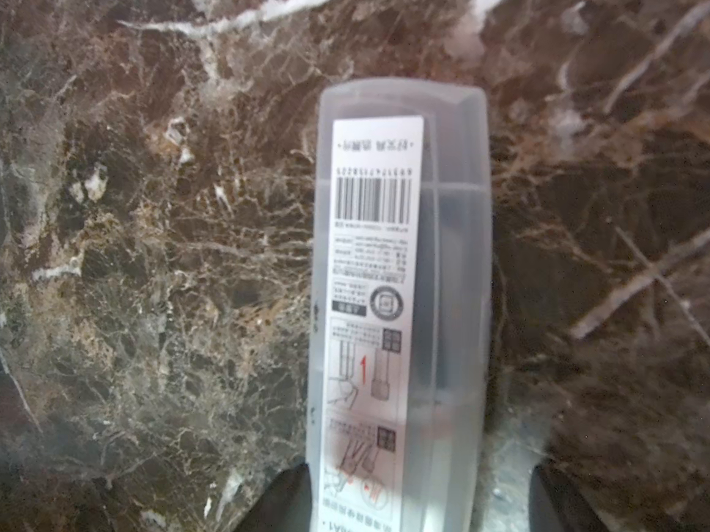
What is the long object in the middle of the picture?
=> A translucent plastic case
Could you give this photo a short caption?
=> A translucent plastic case with a printed label lies on a brown marbled surface.
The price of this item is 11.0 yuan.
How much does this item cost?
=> 11.0 yuan
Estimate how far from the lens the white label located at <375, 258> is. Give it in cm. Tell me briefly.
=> Roughly 9.6 cm from the viewpoint.
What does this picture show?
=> It shows a long, clear plastic case with an upside-down white label and barcode, resting on dark brown stone-patterned material, with dark gripper tips at the bottom edge.
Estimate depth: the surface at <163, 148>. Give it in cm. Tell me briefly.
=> It's 16.4 cm away.
